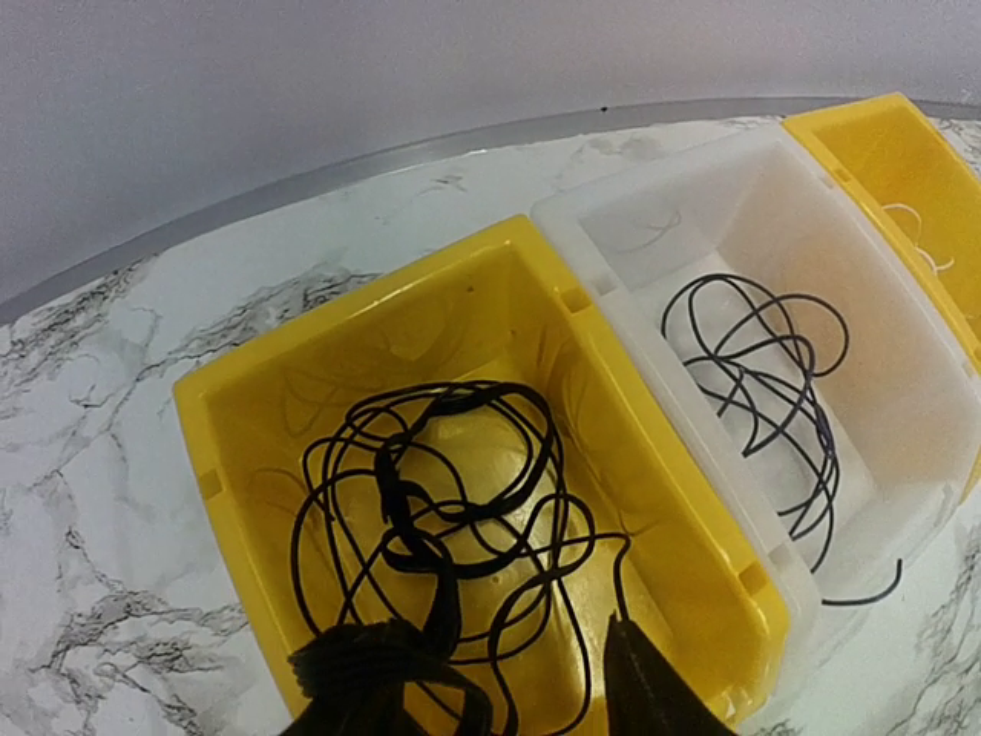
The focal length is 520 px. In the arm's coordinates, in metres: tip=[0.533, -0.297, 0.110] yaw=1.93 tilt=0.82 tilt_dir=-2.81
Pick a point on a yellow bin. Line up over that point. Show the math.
Yellow bin: at (492, 307)
Spot straight below the gripper: (500, 617)
Gap right in the image ≈ -0.001 m
Gap up in the image ≈ 0.100 m
Image right, in the arm's axes = (cos(yaw), sin(yaw)) = (cos(1.93), sin(1.93)) = (-0.352, 0.936)
Image up, in the arm's axes = (-sin(yaw), cos(yaw)) = (-0.936, -0.352)
Move = gap right × image right + gap up × image up = -0.001 × (-0.352, 0.936) + 0.100 × (-0.936, -0.352) = (-0.093, -0.036) m
Target = tip + move = (0.533, -0.297) + (-0.093, -0.036) = (0.440, -0.333) m
Length of the move = √((-0.093)² + (-0.036)²) = 0.100 m
Lined up already (within 0.02 m)? 0.100 ≥ 0.02, so no
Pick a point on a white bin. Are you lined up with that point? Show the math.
White bin: at (744, 203)
Spot straight below the gripper: (500, 617)
Gap right in the image ≈ 0.108 m
Gap up in the image ≈ 0.157 m
Image right, in the arm's axes = (cos(yaw), sin(yaw)) = (cos(1.93), sin(1.93)) = (-0.352, 0.936)
Image up, in the arm's axes = (-sin(yaw), cos(yaw)) = (-0.936, -0.352)
Move = gap right × image right + gap up × image up = 0.108 × (-0.352, 0.936) + 0.157 × (-0.936, -0.352) = (-0.185, 0.046) m
Target = tip + move = (0.533, -0.297) + (-0.185, 0.046) = (0.348, -0.251) m
Length of the move = √((-0.185)² + 0.046²) = 0.191 m
Lined up (within 0.02 m)? 0.191 ≥ 0.02, so no
